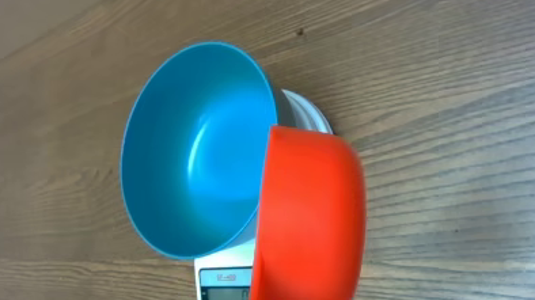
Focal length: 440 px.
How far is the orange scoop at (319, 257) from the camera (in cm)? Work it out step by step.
Real size ≈ 2.7 cm
Edge pixels: (255, 251), (360, 262)
Size in pixels = √((360 − 255)² + (262 − 251)²) = 106 px
Depth = focal length × real size / size in pixels = 440 × 2.7 / 106 = 11.2 cm
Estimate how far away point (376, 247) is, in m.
0.344
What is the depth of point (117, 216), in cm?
54.5
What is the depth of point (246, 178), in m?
0.384
